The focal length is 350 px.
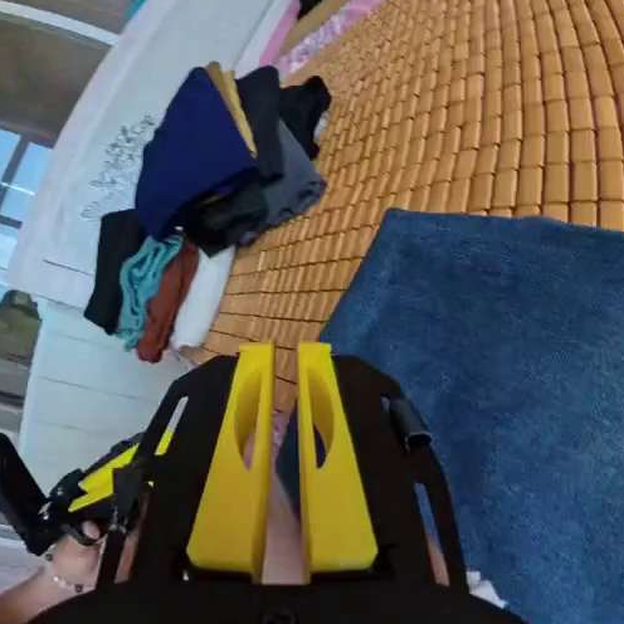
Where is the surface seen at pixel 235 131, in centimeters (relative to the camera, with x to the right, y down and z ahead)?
(-13.0, -32.4, 58.0)

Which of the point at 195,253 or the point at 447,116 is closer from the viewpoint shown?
the point at 447,116

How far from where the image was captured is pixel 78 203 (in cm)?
101.6

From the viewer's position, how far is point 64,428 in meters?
1.169

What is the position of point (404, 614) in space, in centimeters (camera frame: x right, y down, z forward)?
(1.5, 4.6, 4.1)

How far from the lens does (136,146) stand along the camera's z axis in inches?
43.06

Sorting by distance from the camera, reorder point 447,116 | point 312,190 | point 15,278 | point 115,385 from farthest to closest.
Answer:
point 115,385, point 15,278, point 312,190, point 447,116

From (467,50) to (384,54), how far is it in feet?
0.740

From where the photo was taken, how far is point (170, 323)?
2.393 feet

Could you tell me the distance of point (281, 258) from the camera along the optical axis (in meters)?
0.619

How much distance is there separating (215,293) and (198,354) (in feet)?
0.505

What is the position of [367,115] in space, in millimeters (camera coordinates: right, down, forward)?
(99, -335, 553)

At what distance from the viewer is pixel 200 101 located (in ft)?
2.048

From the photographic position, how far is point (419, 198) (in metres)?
0.400

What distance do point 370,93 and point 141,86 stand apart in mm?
1014

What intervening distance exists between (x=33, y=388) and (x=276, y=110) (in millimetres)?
1304

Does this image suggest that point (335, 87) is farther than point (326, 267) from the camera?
Yes

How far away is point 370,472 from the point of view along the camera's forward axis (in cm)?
7.3

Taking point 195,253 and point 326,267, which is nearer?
point 326,267

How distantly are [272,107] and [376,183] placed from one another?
12.50 inches

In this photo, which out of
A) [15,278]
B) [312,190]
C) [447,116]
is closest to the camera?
[447,116]

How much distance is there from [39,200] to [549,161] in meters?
1.352

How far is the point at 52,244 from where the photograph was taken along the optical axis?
982mm
